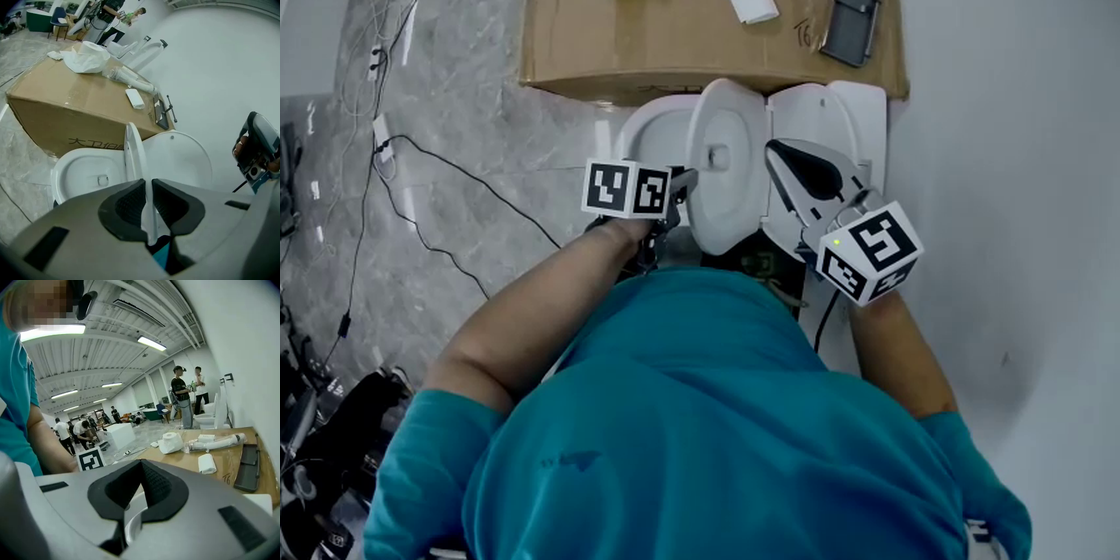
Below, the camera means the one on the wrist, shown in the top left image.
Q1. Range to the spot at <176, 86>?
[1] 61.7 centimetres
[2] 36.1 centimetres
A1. [1] 61.7 centimetres

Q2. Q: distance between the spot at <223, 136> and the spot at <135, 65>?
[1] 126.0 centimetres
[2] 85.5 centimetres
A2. [2] 85.5 centimetres

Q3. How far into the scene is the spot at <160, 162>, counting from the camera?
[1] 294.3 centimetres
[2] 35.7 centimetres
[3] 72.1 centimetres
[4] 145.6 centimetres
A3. [2] 35.7 centimetres

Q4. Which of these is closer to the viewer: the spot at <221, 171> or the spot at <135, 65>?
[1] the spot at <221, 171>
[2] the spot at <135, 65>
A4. [1] the spot at <221, 171>

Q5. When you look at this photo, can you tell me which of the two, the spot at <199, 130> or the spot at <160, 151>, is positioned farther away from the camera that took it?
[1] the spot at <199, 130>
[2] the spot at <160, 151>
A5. [1] the spot at <199, 130>

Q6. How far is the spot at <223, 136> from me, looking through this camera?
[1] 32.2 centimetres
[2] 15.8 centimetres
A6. [1] 32.2 centimetres

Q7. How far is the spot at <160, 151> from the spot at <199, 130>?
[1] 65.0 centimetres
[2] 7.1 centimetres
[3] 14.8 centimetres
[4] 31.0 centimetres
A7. [4] 31.0 centimetres

